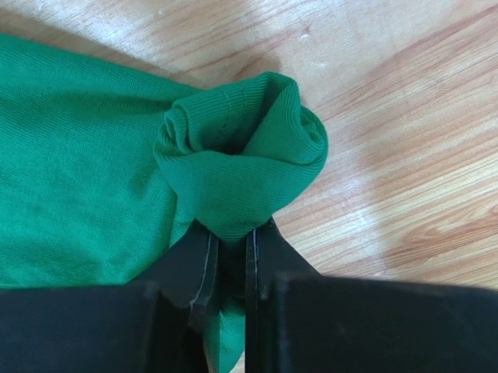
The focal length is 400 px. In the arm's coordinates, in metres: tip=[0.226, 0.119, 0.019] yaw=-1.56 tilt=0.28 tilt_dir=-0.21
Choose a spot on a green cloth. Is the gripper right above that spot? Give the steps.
Green cloth: pixel (41, 160)
Spot straight below the gripper: (229, 200)
Error right in the image ≈ -0.065 m
Error up in the image ≈ 0.025 m
Image right, in the arm's axes = (cos(yaw), sin(yaw)) = (cos(-1.56), sin(-1.56)) = (0.011, -1.000)
Image up, in the arm's axes = (-sin(yaw), cos(yaw)) = (1.000, 0.011)
Move = error right × image right + error up × image up = -0.065 × (0.011, -1.000) + 0.025 × (1.000, 0.011) = (0.024, 0.065) m
Target = tip + move = (0.226, 0.119) + (0.024, 0.065) = (0.250, 0.184) m
Length of the move = √(0.024² + 0.065²) = 0.069 m
Lined up (within 0.02 m)? 0.069 ≥ 0.02, so no
